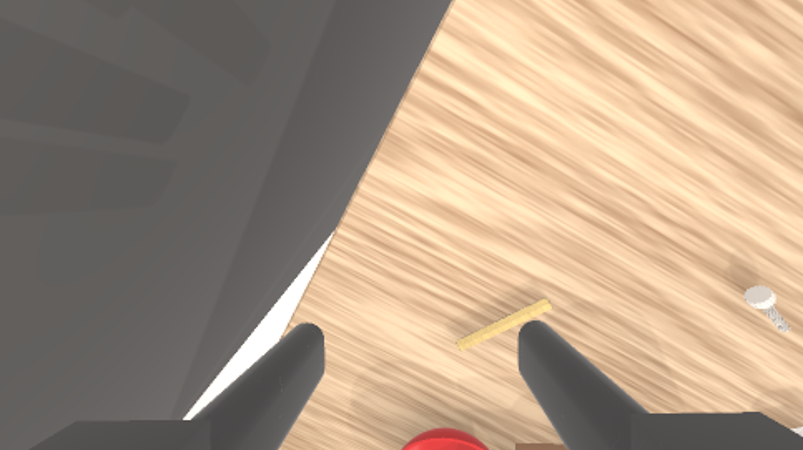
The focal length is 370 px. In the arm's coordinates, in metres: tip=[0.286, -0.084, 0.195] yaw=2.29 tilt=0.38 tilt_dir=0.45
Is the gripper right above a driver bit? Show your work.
Driver bit: at (504, 324)
Going straight down, the gripper lands at: (438, 231)
Error right in the picture ≈ 0.046 m
Error up in the picture ≈ -0.066 m
Picture right, in the arm's axes = (cos(yaw), sin(yaw)) = (cos(2.29), sin(2.29)) = (-0.659, 0.752)
Picture up, in the arm's axes = (-sin(yaw), cos(yaw)) = (-0.752, -0.659)
Move = error right × picture right + error up × picture up = 0.046 × (-0.659, 0.752) + (-0.066) × (-0.752, -0.659) = (0.019, 0.078) m
Goal = tip + move = (0.286, -0.084) + (0.019, 0.078) = (0.305, -0.006) m
Distance to move = √(0.019² + 0.078²) = 0.080 m
Lined up (within 0.02 m)? 0.080 ≥ 0.02, so no
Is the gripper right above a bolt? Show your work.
Bolt: at (765, 301)
Going straight down, the gripper lands at: (438, 231)
Error right in the picture ≈ 0.200 m
Error up in the picture ≈ -0.033 m
Picture right, in the arm's axes = (cos(yaw), sin(yaw)) = (cos(2.29), sin(2.29)) = (-0.659, 0.752)
Picture up, in the arm's axes = (-sin(yaw), cos(yaw)) = (-0.752, -0.659)
Move = error right × picture right + error up × picture up = 0.200 × (-0.659, 0.752) + (-0.033) × (-0.752, -0.659) = (-0.107, 0.172) m
Goal = tip + move = (0.286, -0.084) + (-0.107, 0.172) = (0.179, 0.088) m
Distance to move = √((-0.107)² + 0.172²) = 0.203 m
Lined up (within 0.02 m)? 0.203 ≥ 0.02, so no
